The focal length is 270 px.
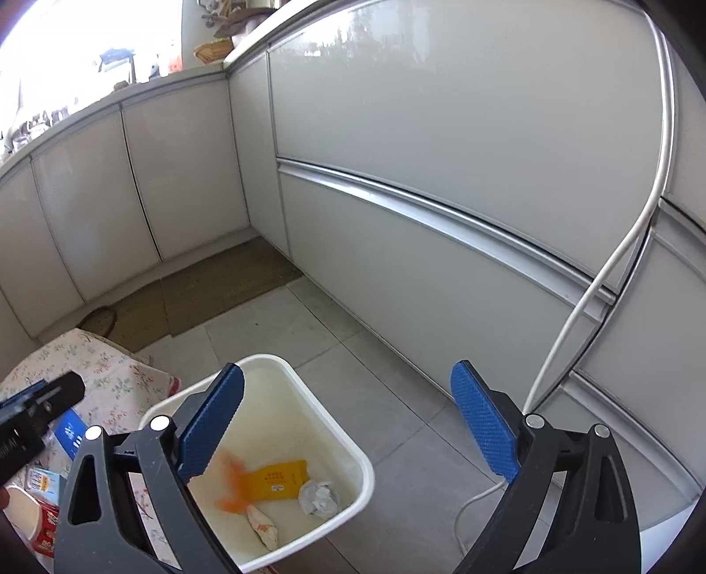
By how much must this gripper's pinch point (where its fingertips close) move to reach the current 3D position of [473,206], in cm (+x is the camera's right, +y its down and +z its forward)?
(13.8, -13.2, 14.0)

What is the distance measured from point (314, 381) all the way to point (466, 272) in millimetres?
417

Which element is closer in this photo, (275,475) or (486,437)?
(486,437)

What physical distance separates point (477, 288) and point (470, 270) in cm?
2.5

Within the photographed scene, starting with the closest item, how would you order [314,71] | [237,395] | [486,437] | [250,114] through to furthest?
[486,437] < [237,395] < [314,71] < [250,114]

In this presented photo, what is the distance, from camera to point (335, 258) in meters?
0.58

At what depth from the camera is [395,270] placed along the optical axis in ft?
1.42

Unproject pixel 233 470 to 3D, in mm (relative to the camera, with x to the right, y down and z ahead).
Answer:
(-203, 315, 372)

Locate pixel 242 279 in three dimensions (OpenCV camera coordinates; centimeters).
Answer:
(-36.9, -4.3, 89.7)

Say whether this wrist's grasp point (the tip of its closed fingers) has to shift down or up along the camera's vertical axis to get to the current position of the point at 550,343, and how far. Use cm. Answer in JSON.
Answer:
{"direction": "down", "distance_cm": 2.2}

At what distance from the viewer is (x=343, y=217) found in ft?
1.62

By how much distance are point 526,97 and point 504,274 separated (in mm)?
193

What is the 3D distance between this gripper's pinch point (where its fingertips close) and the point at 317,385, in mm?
485

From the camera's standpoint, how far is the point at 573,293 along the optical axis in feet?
0.66

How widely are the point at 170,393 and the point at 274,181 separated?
0.58 m

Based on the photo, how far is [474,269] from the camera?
0.30 meters

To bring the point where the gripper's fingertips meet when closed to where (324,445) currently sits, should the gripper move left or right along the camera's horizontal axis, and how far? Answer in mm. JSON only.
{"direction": "left", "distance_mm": 32}

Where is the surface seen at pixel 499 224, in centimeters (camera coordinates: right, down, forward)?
(15.9, -7.1, 24.9)

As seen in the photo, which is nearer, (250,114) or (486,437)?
(486,437)

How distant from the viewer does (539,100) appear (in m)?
0.15

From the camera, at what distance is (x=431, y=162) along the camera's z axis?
28.9cm

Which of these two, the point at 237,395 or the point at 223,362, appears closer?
the point at 237,395

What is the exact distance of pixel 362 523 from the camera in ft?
1.14

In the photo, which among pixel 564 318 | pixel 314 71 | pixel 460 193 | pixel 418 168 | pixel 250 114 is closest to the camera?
pixel 564 318

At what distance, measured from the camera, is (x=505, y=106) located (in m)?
0.18

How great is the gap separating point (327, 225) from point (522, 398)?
47.5 cm

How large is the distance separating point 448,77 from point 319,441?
0.48 meters
